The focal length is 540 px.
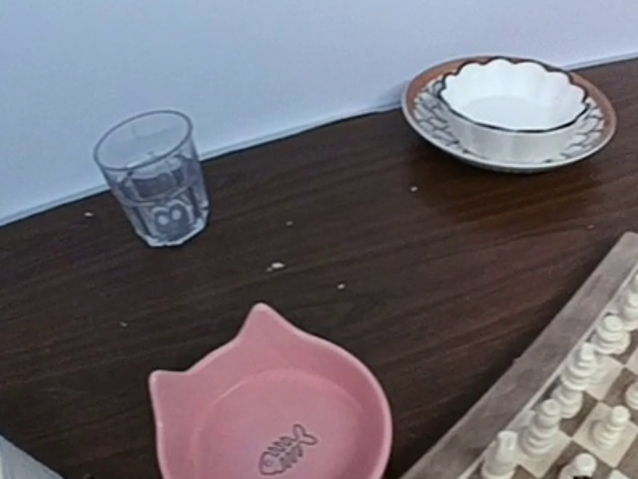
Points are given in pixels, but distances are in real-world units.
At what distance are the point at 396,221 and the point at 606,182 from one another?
0.20 m

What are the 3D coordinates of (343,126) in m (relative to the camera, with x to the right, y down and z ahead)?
(0.025, -0.117, 0.550)

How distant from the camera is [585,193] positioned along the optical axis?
0.43 meters

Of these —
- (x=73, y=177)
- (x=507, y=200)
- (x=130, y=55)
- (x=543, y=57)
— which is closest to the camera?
(x=507, y=200)

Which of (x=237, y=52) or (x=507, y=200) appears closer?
(x=507, y=200)

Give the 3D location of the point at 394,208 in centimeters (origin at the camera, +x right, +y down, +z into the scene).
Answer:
(6.3, -2.6, 44.7)

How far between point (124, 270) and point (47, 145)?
0.18 meters

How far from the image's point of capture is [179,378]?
0.29 metres

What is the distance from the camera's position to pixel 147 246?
1.485 feet

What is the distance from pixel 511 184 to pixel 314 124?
219 millimetres

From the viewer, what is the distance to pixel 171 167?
0.40m

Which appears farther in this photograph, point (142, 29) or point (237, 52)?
point (237, 52)

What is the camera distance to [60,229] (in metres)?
0.49

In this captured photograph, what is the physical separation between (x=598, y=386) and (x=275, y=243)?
0.27m

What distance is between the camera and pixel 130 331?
38.5 centimetres

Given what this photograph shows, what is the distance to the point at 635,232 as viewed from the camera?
390 mm

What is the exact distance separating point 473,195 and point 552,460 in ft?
0.82

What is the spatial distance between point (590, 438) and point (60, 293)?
1.344ft

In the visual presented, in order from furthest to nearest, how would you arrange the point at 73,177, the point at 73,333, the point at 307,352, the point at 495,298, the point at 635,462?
the point at 73,177, the point at 73,333, the point at 495,298, the point at 307,352, the point at 635,462

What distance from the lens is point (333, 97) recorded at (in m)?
0.57

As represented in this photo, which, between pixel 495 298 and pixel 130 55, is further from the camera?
pixel 130 55

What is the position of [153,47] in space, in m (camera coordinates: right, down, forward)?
(-0.158, -0.182, 0.477)

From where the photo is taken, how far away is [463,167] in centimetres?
47.5
